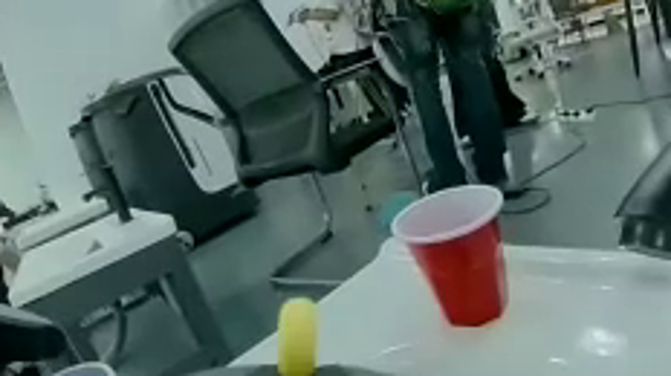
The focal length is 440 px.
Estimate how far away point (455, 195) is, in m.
0.306
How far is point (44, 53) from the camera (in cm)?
277.7
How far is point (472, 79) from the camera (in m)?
1.737
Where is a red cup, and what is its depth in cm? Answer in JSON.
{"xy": [458, 250], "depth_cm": 25.3}
